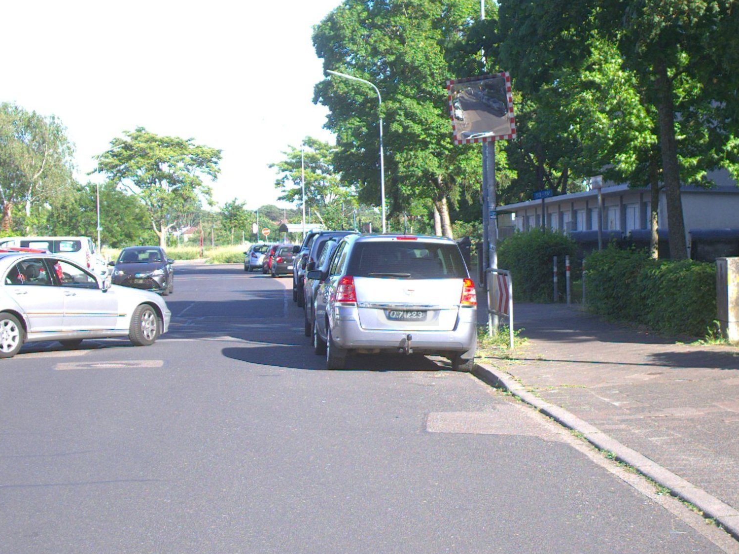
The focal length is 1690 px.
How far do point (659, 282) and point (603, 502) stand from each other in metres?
16.1

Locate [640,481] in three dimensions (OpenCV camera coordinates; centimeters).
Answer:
(158, 119, 987)

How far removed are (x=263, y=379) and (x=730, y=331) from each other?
6.57 m

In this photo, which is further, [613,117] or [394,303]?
[613,117]

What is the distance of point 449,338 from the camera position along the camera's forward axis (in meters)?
19.5

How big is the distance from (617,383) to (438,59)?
193 ft

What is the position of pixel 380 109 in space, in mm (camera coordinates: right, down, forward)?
(487, -7585, 76832)

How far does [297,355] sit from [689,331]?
507cm

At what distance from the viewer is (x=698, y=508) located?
9038 millimetres

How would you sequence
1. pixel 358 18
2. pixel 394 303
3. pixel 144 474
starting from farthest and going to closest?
pixel 358 18 > pixel 394 303 > pixel 144 474

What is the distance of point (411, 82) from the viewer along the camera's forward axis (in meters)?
75.2

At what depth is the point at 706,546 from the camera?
7.85 m

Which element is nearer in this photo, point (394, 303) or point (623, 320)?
point (394, 303)

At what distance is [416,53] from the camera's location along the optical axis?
2914 inches

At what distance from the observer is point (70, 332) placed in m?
25.2

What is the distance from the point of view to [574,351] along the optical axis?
19.2 metres

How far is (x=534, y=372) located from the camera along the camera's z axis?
17.3 meters

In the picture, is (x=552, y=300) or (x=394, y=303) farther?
(x=552, y=300)

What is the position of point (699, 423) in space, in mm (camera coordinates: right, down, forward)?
(2468, 1086, 12626)

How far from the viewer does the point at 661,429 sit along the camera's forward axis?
12.4 m

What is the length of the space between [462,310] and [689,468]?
29.5ft

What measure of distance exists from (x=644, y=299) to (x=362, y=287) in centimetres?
785

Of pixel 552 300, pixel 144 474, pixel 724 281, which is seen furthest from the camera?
pixel 552 300
